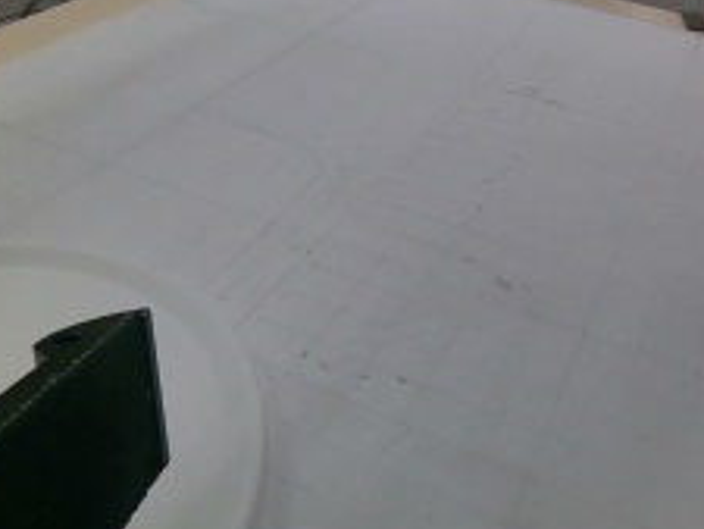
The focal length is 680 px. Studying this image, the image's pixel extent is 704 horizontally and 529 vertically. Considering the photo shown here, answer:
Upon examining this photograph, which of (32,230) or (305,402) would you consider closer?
(305,402)

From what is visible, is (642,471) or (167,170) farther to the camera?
(167,170)

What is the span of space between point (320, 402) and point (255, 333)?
1.73 inches

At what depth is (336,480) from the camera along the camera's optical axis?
0.725 feet

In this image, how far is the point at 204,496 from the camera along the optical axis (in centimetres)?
20.5

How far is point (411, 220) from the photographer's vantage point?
0.338 meters

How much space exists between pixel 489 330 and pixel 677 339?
0.082 meters

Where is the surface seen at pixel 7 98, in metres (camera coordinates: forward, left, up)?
(0.417, 0.197, 0.095)

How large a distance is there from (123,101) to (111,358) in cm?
36.9

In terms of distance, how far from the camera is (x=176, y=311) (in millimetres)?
267

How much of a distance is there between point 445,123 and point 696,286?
183 mm

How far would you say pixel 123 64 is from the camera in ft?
1.525

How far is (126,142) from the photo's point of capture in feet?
1.261

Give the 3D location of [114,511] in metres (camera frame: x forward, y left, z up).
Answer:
(0.086, 0.029, -0.031)

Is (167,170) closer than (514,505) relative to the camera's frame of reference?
No

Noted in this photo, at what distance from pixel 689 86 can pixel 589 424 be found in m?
0.359

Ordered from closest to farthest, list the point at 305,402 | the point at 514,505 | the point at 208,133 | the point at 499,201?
the point at 514,505
the point at 305,402
the point at 499,201
the point at 208,133

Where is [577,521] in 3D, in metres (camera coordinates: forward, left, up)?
(0.210, -0.073, -0.083)

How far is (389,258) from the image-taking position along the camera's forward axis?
0.314 m

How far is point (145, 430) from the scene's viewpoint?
0.094 meters

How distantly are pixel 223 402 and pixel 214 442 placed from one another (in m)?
0.017

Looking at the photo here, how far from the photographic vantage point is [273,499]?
0.215 meters

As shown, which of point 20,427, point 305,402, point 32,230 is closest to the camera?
point 20,427
